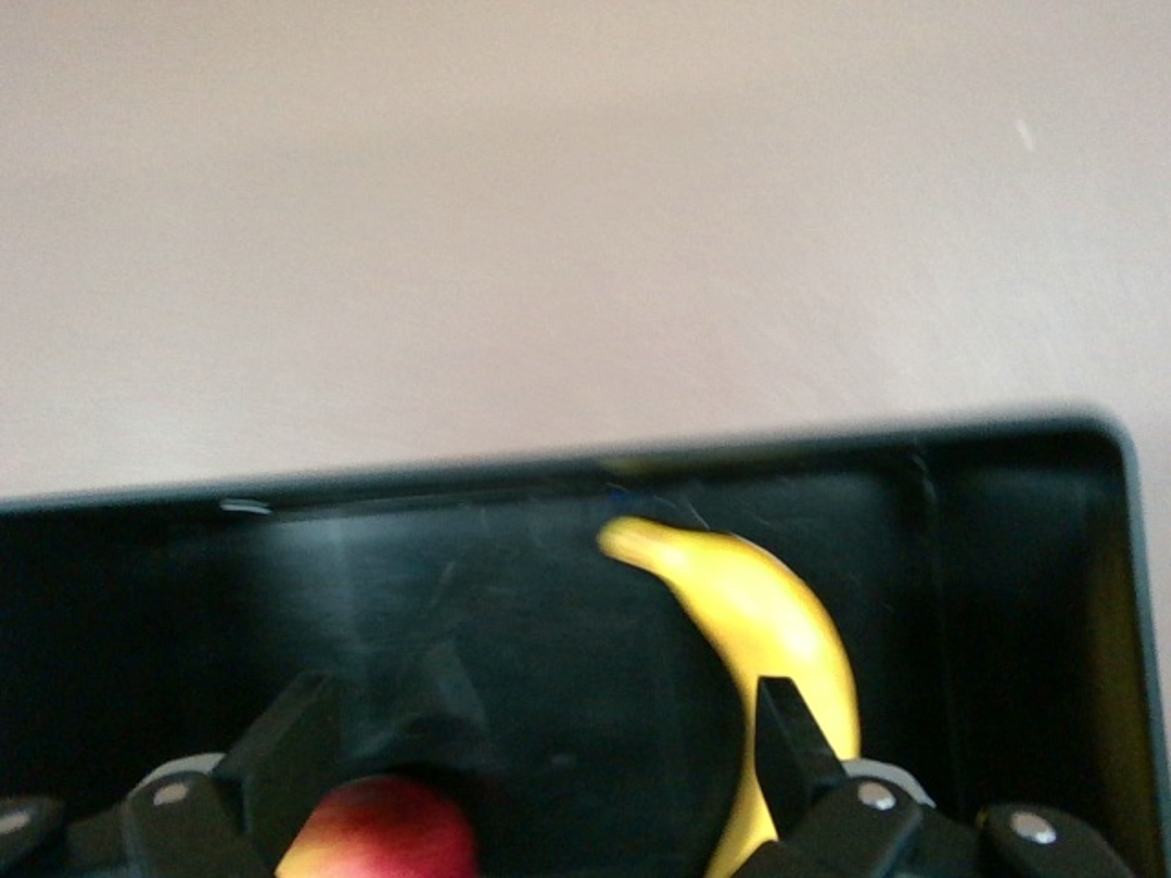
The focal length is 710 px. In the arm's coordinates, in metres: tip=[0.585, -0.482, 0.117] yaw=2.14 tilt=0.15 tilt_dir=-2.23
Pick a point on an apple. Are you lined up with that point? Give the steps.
Apple: at (386, 833)
Spot straight below the gripper: (581, 621)
Offset right in the image ≈ -0.062 m
Offset up in the image ≈ -0.060 m
Image right, in the arm's axes = (cos(yaw), sin(yaw)) = (cos(2.14), sin(2.14)) = (-0.539, 0.842)
Image up, in the arm's axes = (-sin(yaw), cos(yaw)) = (-0.842, -0.539)
Move = offset right × image right + offset up × image up = -0.062 × (-0.539, 0.842) + (-0.060) × (-0.842, -0.539) = (0.084, -0.020) m
Goal = tip + move = (0.585, -0.482) + (0.084, -0.020) = (0.669, -0.502) m
Distance to move = √(0.084² + (-0.020)²) = 0.086 m
Lined up (within 0.02 m)? 0.086 ≥ 0.02, so no
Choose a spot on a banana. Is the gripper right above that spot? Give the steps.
Banana: at (760, 622)
Spot straight below the gripper: (581, 621)
Offset right in the image ≈ 0.064 m
Offset up in the image ≈ 0.004 m
Image right, in the arm's axes = (cos(yaw), sin(yaw)) = (cos(2.14), sin(2.14)) = (-0.539, 0.842)
Image up, in the arm's axes = (-sin(yaw), cos(yaw)) = (-0.842, -0.539)
Move = offset right × image right + offset up × image up = 0.064 × (-0.539, 0.842) + 0.004 × (-0.842, -0.539) = (-0.038, 0.052) m
Goal = tip + move = (0.585, -0.482) + (-0.038, 0.052) = (0.547, -0.430) m
Distance to move = √((-0.038)² + 0.052²) = 0.064 m
Lined up (within 0.02 m)? 0.064 ≥ 0.02, so no
